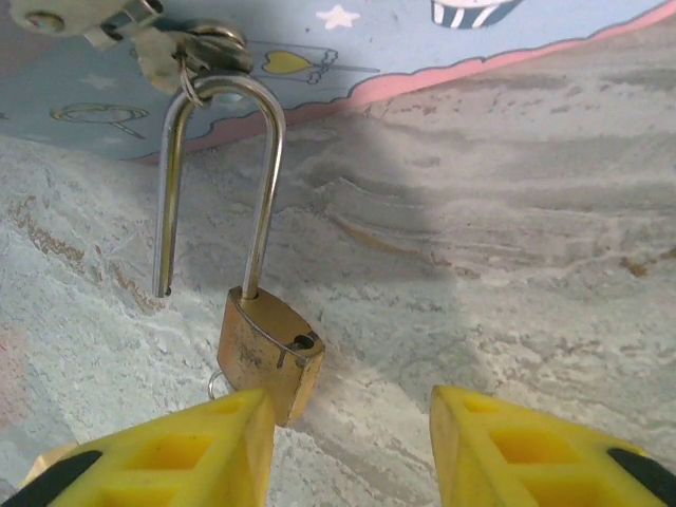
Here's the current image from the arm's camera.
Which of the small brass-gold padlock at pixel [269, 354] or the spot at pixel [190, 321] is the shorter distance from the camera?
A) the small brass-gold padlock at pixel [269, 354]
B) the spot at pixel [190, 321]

A

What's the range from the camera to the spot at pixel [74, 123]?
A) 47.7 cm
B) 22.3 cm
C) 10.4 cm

C

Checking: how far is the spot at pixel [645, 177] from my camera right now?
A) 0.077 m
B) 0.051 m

A

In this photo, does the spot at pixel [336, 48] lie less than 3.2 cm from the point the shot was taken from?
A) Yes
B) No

B

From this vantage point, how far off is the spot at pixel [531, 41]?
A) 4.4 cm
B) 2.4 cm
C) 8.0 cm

C

